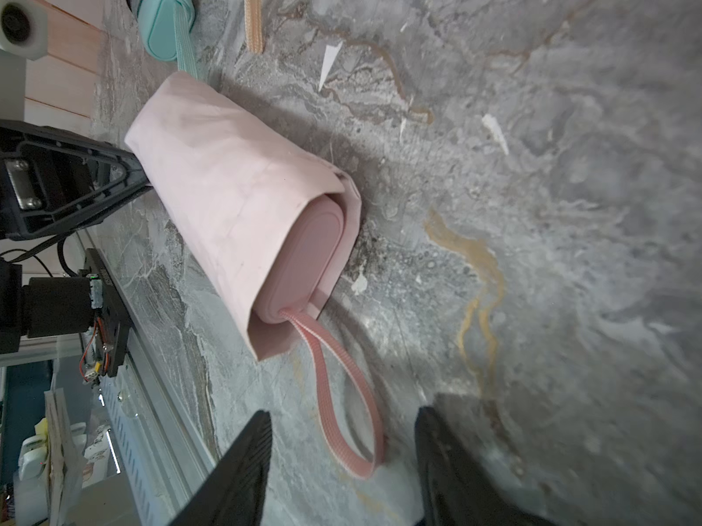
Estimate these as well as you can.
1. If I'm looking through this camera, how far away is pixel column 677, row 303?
The camera is 6.5 cm from pixel column 677, row 303.
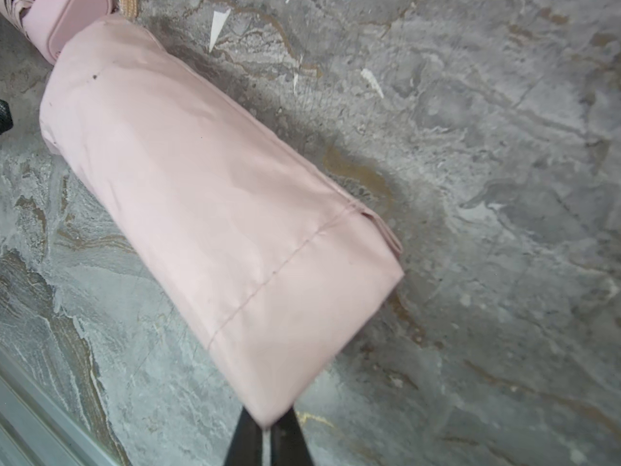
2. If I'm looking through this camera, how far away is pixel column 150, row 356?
The camera is 16.3 cm from pixel column 150, row 356.
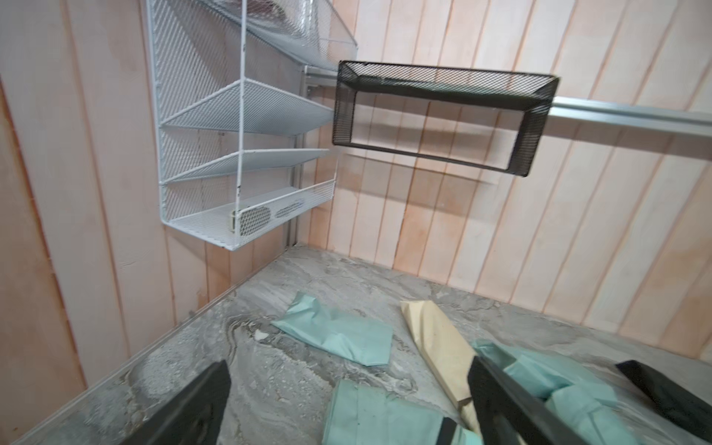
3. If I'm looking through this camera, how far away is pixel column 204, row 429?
The camera is 8.0 cm from pixel column 204, row 429.
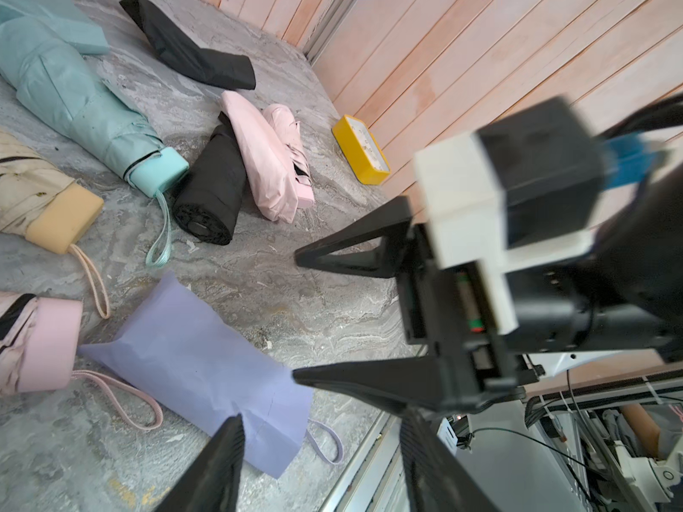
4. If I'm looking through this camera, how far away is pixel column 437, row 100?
The camera is 69.0 cm from pixel column 437, row 100.
